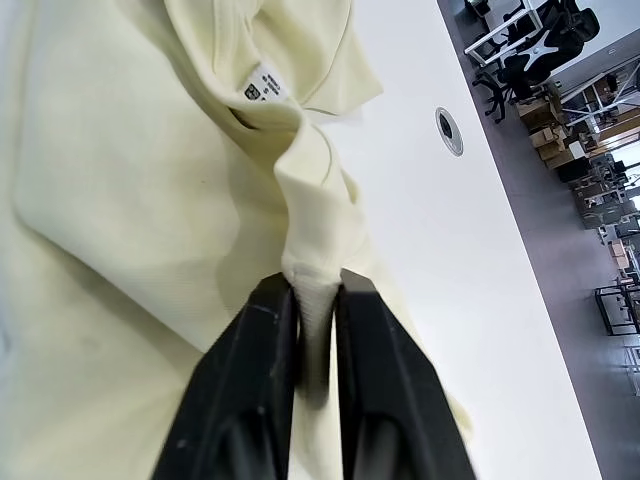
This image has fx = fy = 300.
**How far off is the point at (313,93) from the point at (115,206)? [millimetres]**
137 mm

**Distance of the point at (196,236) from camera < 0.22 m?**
yep

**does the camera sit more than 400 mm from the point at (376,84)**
nope

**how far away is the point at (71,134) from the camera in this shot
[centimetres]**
9.7 cm

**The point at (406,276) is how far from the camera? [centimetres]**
21.7 cm

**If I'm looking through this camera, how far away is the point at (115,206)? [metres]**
0.099 m

